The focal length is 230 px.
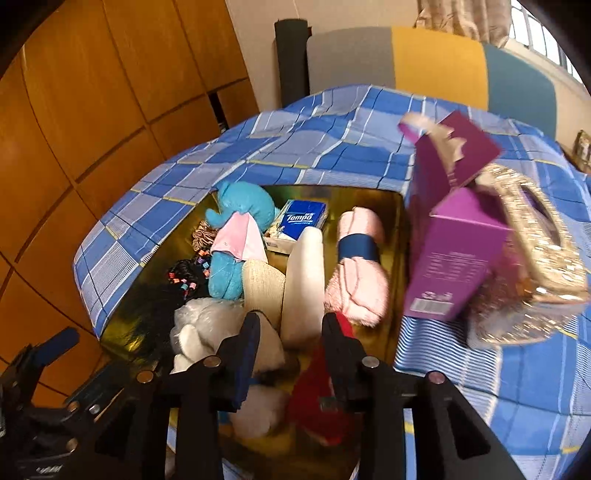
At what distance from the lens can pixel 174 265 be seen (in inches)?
9.90

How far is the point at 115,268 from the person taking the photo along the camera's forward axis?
1.157 ft

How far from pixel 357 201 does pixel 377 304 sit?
0.137 meters

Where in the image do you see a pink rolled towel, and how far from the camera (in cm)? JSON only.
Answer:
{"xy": [360, 281], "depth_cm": 17.4}

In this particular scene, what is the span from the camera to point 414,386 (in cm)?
6.4

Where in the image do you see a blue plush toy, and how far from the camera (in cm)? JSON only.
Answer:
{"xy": [244, 207], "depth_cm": 25.8}

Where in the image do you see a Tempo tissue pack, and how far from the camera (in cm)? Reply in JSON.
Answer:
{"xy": [305, 218], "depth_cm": 25.8}

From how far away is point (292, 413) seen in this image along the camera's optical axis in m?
0.126

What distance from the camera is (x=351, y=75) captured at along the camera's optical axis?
67.9 cm

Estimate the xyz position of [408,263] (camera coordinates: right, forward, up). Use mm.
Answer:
(93, 162, -4)

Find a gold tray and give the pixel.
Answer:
(395,259)

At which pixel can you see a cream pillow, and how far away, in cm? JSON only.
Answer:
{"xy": [305, 284], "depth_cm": 17.4}

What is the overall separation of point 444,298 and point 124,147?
3.391 ft

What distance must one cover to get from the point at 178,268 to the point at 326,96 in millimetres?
728

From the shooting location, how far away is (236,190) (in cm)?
26.3

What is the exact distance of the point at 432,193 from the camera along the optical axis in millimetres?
114

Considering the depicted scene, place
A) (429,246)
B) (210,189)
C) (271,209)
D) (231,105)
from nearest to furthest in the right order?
(429,246)
(271,209)
(210,189)
(231,105)

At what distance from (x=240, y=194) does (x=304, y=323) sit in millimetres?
174

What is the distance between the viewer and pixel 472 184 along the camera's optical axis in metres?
0.100

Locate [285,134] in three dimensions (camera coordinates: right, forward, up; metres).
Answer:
(-0.012, 0.541, 0.327)

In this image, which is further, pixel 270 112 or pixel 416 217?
pixel 270 112

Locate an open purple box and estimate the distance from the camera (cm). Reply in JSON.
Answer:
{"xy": [454, 259], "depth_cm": 11.8}
